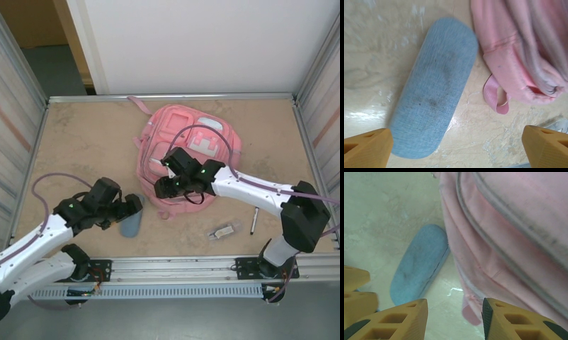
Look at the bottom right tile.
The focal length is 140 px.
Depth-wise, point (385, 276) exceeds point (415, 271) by 2.3 inches.
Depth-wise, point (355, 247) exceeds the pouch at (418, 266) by 4.2 inches.
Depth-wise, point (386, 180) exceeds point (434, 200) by 1.8 inches.
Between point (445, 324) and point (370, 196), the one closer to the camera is point (445, 324).
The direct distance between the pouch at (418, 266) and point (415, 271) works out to 0.4 inches.
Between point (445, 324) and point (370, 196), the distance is 12.4 inches.
